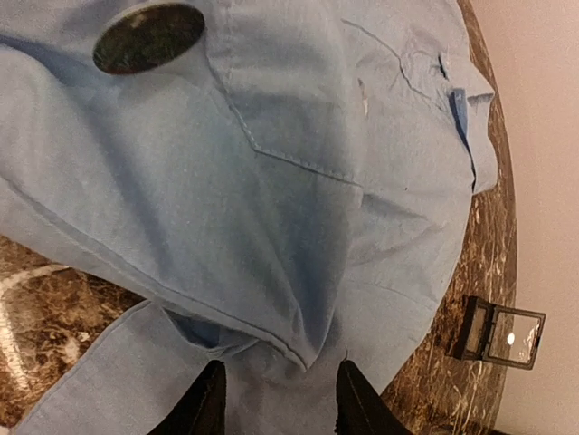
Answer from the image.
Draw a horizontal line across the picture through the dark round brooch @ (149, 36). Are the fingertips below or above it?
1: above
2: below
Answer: 2
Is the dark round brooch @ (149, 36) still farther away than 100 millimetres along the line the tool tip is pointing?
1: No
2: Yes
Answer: 1
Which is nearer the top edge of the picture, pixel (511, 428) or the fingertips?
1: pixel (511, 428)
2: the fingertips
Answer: 2
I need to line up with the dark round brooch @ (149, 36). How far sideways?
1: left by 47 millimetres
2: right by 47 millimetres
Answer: 1
